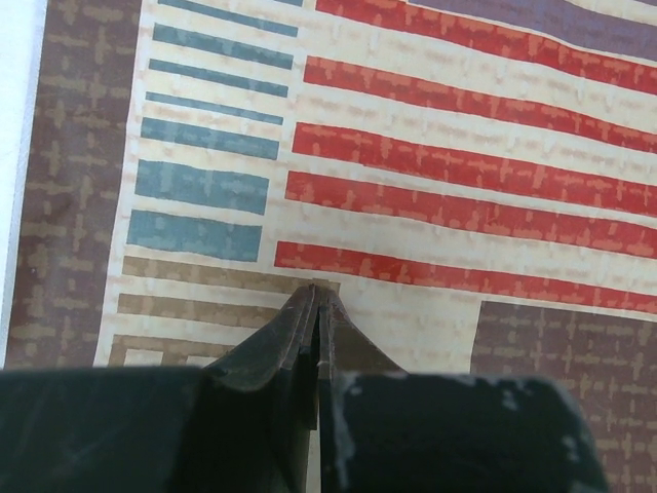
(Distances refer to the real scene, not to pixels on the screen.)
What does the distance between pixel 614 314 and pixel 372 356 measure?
162mm

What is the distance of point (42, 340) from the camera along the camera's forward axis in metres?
0.152

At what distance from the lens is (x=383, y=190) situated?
0.167 metres

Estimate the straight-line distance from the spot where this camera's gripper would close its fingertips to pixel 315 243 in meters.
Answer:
0.028

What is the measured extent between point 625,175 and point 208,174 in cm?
18.8

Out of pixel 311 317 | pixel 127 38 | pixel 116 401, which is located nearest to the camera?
pixel 116 401

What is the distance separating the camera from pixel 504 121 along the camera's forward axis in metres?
0.172

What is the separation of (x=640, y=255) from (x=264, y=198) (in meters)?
0.176

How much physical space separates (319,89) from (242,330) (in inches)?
4.04

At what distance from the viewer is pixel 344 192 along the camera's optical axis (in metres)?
0.165

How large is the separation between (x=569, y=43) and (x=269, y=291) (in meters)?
0.172

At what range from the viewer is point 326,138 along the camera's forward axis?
6.44 inches

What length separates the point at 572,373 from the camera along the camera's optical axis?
0.181 m

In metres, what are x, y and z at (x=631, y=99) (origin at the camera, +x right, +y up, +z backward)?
(0.145, 0.075, -0.178)

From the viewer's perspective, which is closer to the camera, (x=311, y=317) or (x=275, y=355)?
(x=275, y=355)

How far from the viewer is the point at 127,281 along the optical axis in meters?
0.157

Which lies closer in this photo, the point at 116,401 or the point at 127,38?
the point at 116,401

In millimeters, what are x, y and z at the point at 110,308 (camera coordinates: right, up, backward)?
(-81, -19, -156)

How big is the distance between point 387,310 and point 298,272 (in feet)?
0.136

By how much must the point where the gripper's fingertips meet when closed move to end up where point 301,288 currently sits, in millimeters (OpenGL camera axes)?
(-2, 5, -3)

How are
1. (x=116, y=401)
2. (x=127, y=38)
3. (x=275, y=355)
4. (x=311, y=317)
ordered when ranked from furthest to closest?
(x=127, y=38) > (x=311, y=317) > (x=275, y=355) > (x=116, y=401)

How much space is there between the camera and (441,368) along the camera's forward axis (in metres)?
0.173

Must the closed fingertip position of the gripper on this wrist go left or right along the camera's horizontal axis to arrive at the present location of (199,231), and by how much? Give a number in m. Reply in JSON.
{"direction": "left", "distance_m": 0.043}

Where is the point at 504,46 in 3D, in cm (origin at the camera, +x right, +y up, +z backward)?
(8.0, 9.2, -16.8)

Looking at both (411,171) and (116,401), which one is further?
(411,171)

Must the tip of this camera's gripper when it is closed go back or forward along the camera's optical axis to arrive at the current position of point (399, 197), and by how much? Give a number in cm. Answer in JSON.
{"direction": "forward", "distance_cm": 1.9}

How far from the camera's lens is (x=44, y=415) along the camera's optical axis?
32 mm
